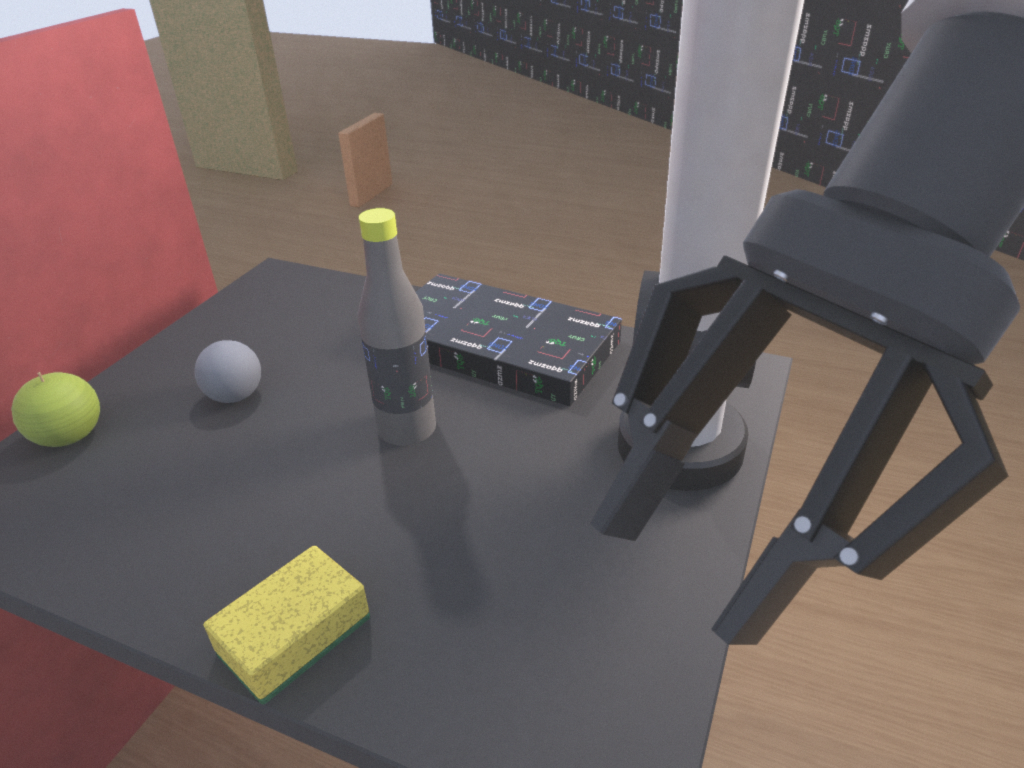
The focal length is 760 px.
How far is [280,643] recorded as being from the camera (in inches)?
20.74

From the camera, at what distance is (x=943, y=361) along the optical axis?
0.697ft

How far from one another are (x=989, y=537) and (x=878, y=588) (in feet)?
0.97

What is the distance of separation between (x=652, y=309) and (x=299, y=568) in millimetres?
412

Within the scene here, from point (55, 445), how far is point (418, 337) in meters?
0.38

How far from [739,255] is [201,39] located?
3058 mm

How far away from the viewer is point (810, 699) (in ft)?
4.12

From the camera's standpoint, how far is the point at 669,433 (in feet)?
0.86

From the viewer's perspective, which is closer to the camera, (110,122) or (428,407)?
(428,407)

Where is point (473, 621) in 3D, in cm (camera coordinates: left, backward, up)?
(3.0, -58.3, -18.3)

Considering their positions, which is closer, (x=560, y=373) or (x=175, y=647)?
(x=175, y=647)

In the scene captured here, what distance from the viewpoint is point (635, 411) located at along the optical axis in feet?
0.88

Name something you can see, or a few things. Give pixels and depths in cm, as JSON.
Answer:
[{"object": "bottle", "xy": [394, 337], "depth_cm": 67.8}, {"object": "box", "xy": [515, 338], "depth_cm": 84.3}]

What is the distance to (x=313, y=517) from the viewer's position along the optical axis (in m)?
0.68

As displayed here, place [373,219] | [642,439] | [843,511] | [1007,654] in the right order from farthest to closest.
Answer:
[1007,654] > [373,219] > [642,439] > [843,511]

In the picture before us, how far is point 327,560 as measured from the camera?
58.6 centimetres

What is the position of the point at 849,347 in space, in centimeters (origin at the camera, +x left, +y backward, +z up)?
(-93.2, -208.5, 10.1)

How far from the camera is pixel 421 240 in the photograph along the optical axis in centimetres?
270.5
